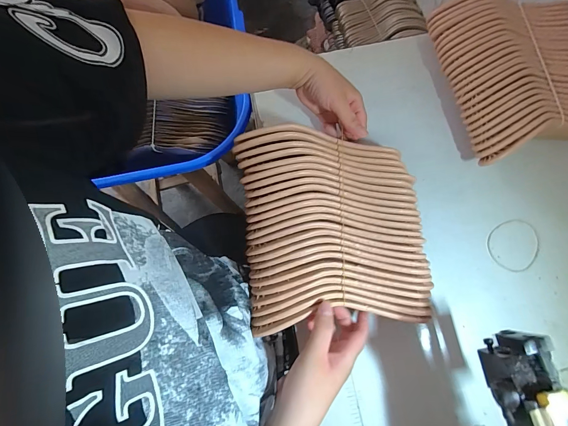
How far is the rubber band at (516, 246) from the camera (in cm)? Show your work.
Edges: (485, 245), (540, 245)
Real size ≈ 7.7 cm
Size in the image = 540 - 485 = 55 px
Focal length ≈ 310 px
Depth = focal length × real size / size in the image = 310 × 7.7 / 55 = 43.4 cm
